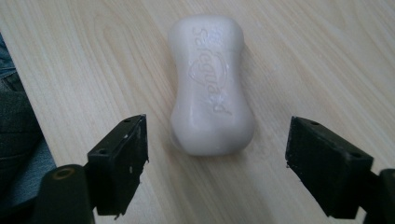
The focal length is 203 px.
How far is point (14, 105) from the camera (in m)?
0.20
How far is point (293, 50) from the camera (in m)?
0.16
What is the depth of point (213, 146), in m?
0.12
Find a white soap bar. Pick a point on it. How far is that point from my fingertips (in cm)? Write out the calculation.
Where the fingertips would meet: pixel (213, 123), depth: about 11.2 cm
White soap bar: pixel (212, 86), depth: about 11.8 cm
Ahead = object depth - fingertip depth = 11.8 - 11.2 = 0.6 cm
Right of the fingertips: about 0.0 cm
Down from the fingertips: about -2.1 cm
Distance = sqrt(ahead^2 + right^2 + down^2) = sqrt(0.6^2 + 0.0^2 + (-2.1)^2) = 2.2 cm
